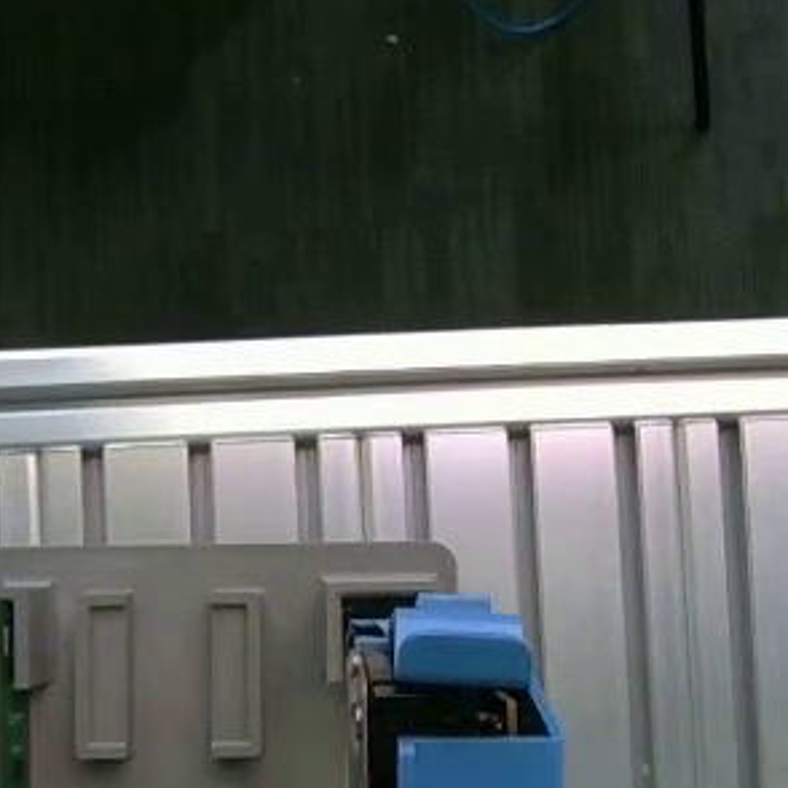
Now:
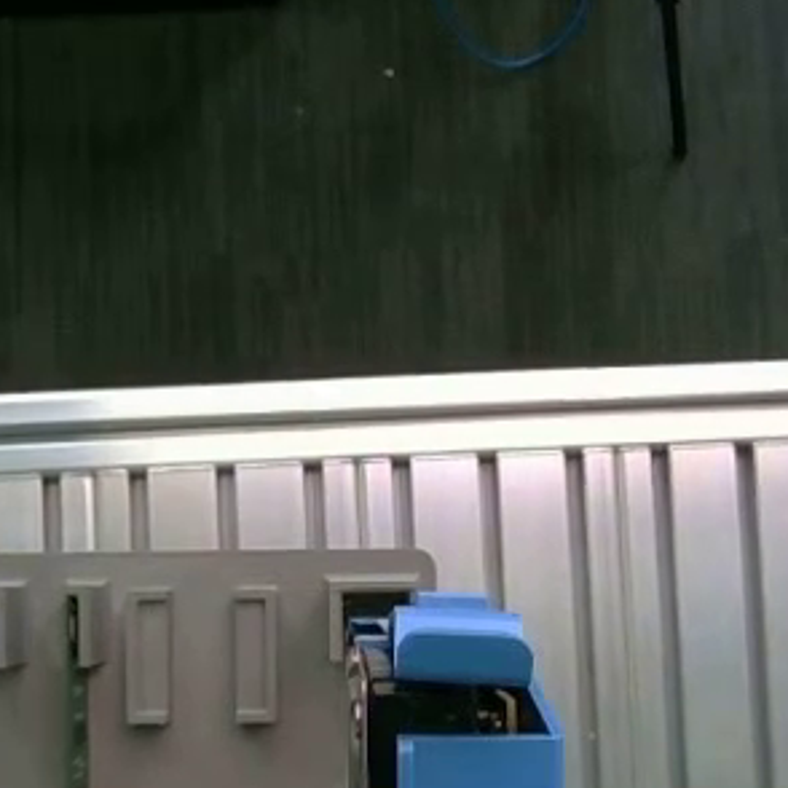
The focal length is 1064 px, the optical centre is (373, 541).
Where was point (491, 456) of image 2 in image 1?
[524, 430]
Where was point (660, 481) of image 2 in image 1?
[730, 458]
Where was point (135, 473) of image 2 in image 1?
[89, 450]
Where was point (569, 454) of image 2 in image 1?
[618, 427]
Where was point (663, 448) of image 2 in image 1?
[732, 420]
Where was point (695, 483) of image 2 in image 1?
[772, 461]
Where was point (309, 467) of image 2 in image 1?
[302, 443]
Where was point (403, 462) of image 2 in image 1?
[416, 437]
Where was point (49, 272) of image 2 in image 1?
[28, 251]
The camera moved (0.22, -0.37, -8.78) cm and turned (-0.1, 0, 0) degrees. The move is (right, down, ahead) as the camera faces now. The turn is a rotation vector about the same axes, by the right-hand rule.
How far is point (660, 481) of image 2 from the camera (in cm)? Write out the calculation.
Match in image 1: (730, 458)
Lens distortion: small
With the camera's turn undone = (730, 458) rotated by (0.1, 0, 0) degrees = (730, 456)
Parallax in x = 730 - 660 = 70 px
Pixels from centre = 730 - 373 = 357 px
Depth = (focal length * move right - pixels from centre * move ahead) / parallax = (1064 * 0.22 - 357 * (-8.78)) / 70 = (234.08 - (-3134.46)) / 70 = 3368.54 / 70 = 48.1 cm
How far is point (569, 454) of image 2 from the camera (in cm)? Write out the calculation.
Match in image 1: (618, 427)
Lens distortion: small
With the camera's turn undone = (618, 427) rotated by (0.1, 0, 0) degrees = (618, 425)
Parallax in x = 618 - 569 = 49 px
Pixels from centre = 618 - 373 = 245 px
Depth = (focal length * move right - pixels from centre * move ahead) / parallax = (1064 * 0.22 - 245 * (-8.78)) / 49 = (234.08 - (-2151.1)) / 49 = 2385.18 / 49 = 48.7 cm
